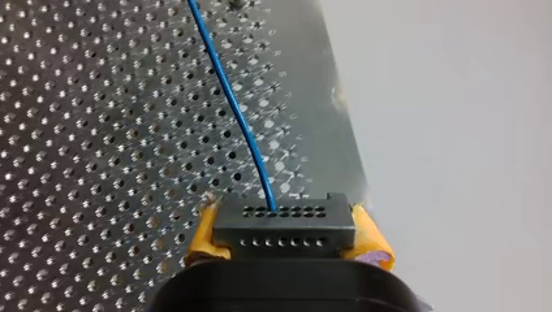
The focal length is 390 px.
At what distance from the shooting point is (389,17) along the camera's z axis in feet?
1.203

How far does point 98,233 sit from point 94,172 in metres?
0.053

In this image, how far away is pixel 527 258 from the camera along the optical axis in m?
0.363

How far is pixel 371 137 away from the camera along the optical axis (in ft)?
1.176

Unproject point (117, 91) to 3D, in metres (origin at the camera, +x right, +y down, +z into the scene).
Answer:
(-0.142, -0.067, 0.351)

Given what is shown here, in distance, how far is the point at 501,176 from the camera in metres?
0.363

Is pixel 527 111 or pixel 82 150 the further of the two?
pixel 527 111

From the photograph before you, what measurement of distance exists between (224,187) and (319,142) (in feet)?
0.309

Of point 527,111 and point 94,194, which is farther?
point 527,111

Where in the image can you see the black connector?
(284, 225)

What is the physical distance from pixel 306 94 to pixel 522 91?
203 mm

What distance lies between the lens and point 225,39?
35.7 cm

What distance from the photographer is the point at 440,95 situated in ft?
1.193

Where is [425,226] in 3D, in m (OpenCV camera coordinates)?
(0.134, 0.055, 0.359)

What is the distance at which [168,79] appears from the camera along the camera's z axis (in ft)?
1.169

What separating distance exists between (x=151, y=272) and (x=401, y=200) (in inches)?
9.06

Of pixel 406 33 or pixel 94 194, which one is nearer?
pixel 94 194

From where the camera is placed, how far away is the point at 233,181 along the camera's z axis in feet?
1.139
